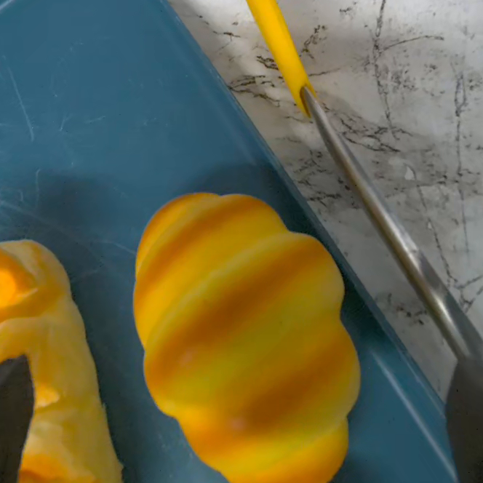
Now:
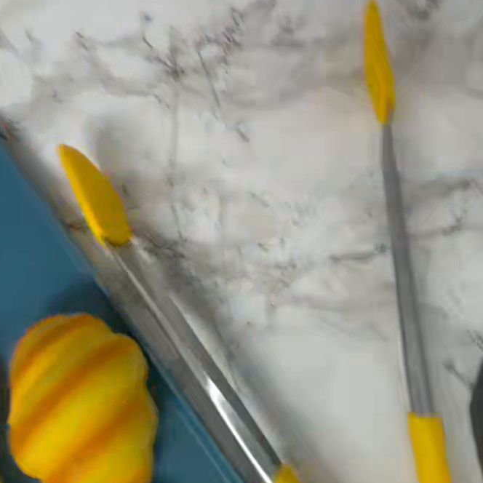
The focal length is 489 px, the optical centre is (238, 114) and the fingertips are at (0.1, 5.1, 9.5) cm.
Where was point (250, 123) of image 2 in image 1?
out of view
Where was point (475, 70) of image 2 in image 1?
out of view
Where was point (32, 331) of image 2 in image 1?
[175, 207]
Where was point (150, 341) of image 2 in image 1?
[347, 256]
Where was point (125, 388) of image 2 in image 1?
[315, 319]
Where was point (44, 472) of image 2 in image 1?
[187, 420]
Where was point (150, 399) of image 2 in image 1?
[348, 341]
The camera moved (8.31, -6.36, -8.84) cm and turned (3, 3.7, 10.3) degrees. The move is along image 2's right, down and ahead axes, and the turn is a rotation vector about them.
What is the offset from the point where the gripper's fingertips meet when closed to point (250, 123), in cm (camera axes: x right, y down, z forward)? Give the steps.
Match in image 1: out of view, so can't triangulate
Depth by eye ≈ 30.3 cm
Right of the camera = (x − centre x) × depth / focal length = (250 − 238) × 30.3 / 489 = 0.7 cm
Down from the camera = (y − centre y) × depth / focal length = (123 − 114) × 30.3 / 489 = 0.6 cm
Offset = (right, down, depth) − fingertips = (0.7, 0.6, 30.3) − (0.1, 5.1, 9.5) = (0.6, -4.5, 20.8) cm
Between the fingers? no
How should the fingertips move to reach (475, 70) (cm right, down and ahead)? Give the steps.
Match in image 1: out of view, so can't triangulate
Depth by eye ≈ 28.3 cm
Right of the camera = (x − centre x) × depth / focal length = (475 − 238) × 28.3 / 489 = 13.7 cm
Down from the camera = (y − centre y) × depth / focal length = (70 − 114) × 28.3 / 489 = -2.5 cm
Offset = (right, down, depth) − fingertips = (13.7, -2.5, 28.3) − (0.1, 5.1, 9.5) = (13.6, -7.6, 18.8) cm
Between the fingers? no
